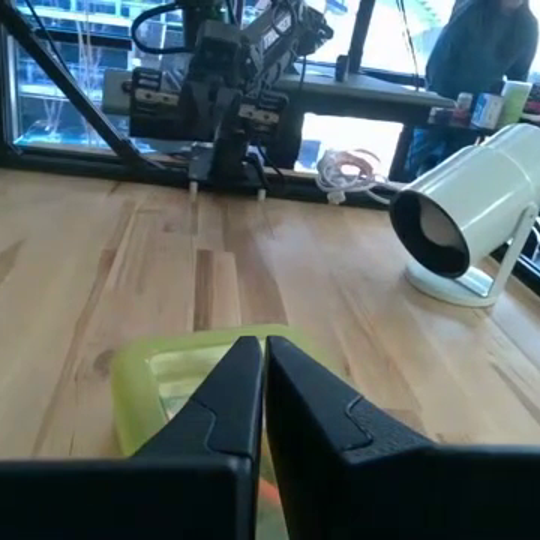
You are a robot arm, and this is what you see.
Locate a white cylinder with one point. (477, 203)
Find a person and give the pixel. (485, 44)
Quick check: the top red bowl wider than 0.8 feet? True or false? No top red bowl in view, so I can't say.
